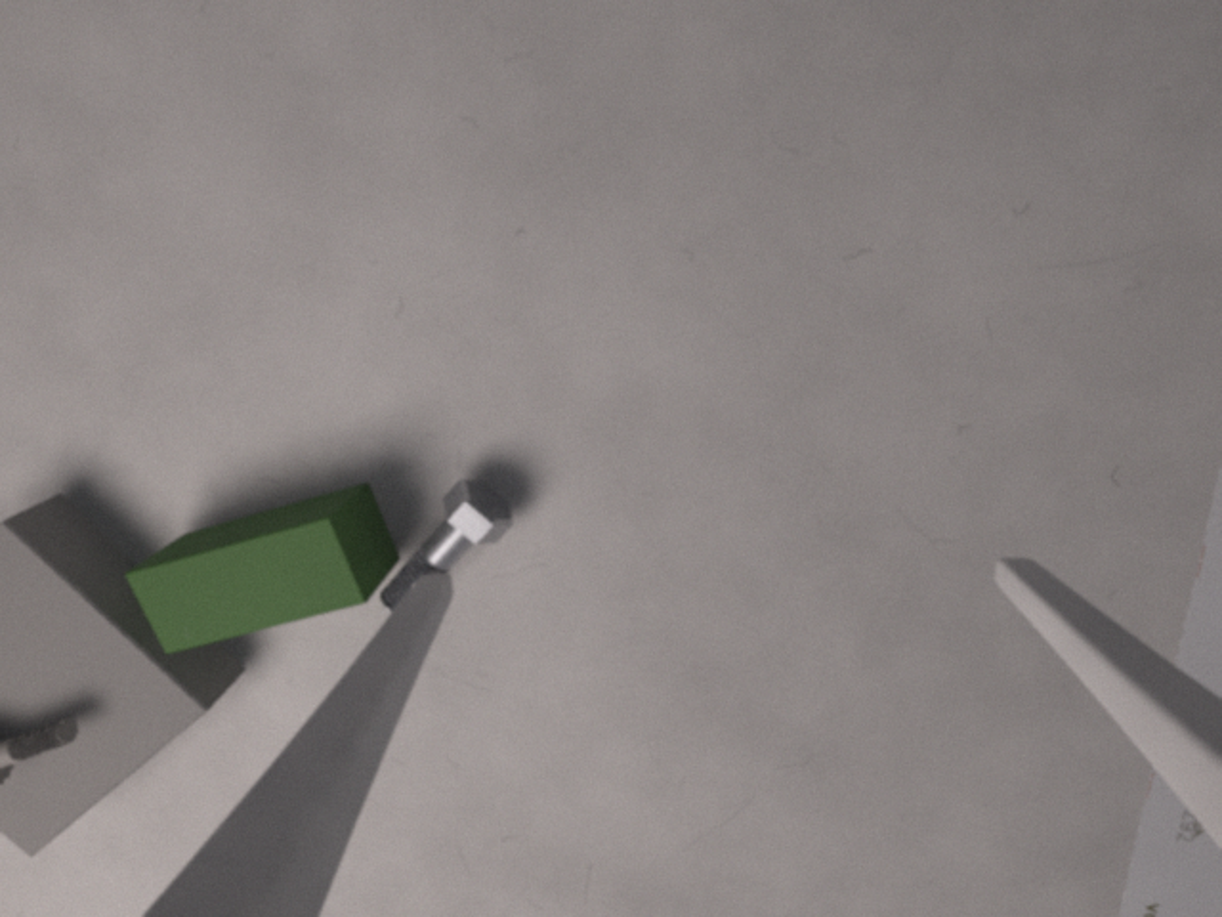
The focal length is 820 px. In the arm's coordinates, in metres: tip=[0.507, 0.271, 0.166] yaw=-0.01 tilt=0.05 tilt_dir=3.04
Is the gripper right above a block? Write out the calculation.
Block: pixel (266, 570)
Spot straight below the gripper: (702, 384)
Error right in the picture ≈ -0.129 m
Error up in the picture ≈ -0.044 m
Picture right, in the arm's axes = (cos(yaw), sin(yaw)) = (cos(-0.01), sin(-0.01)) = (1.000, -0.010)
Picture up, in the arm's axes = (-sin(yaw), cos(yaw)) = (0.010, 1.000)
Move = error right · picture right + error up · picture up = -0.129 · (1.000, -0.010) + (-0.044) · (0.010, 1.000) = (-0.129, -0.043) m
New position = tip + move = (0.507, 0.271) + (-0.129, -0.043) = (0.378, 0.228) m
Length of the move = √((-0.129)² + (-0.043)²) = 0.136 m
Lined up (within 0.02 m)? 0.136 ≥ 0.02, so no
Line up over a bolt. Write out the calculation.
Bolt: pixel (463, 526)
Spot straight below the gripper: (702, 384)
Error right in the picture ≈ -0.072 m
Error up in the picture ≈ -0.037 m
Picture right, in the arm's axes = (cos(yaw), sin(yaw)) = (cos(-0.01), sin(-0.01)) = (1.000, -0.010)
Picture up, in the arm's axes = (-sin(yaw), cos(yaw)) = (0.010, 1.000)
Move = error right · picture right + error up · picture up = -0.072 · (1.000, -0.010) + (-0.037) · (0.010, 1.000) = (-0.072, -0.036) m
New position = tip + move = (0.507, 0.271) + (-0.072, -0.036) = (0.435, 0.235) m
Length of the move = √((-0.072)² + (-0.036)²) = 0.080 m
Lined up to begin with (within 0.02 m)? 0.080 ≥ 0.02, so no
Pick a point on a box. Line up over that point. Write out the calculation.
Box: pixel (84, 671)
Spot straight below the gripper: (702, 384)
Error right in the picture ≈ -0.199 m
Error up in the picture ≈ -0.083 m
Picture right, in the arm's axes = (cos(yaw), sin(yaw)) = (cos(-0.01), sin(-0.01)) = (1.000, -0.010)
Picture up, in the arm's axes = (-sin(yaw), cos(yaw)) = (0.010, 1.000)
Move = error right · picture right + error up · picture up = -0.199 · (1.000, -0.010) + (-0.083) · (0.010, 1.000) = (-0.200, -0.081) m
New position = tip + move = (0.507, 0.271) + (-0.200, -0.081) = (0.307, 0.190) m
Length of the move = √((-0.200)² + (-0.081)²) = 0.216 m
Lined up to begin with (within 0.02 m)? 0.216 ≥ 0.02, so no
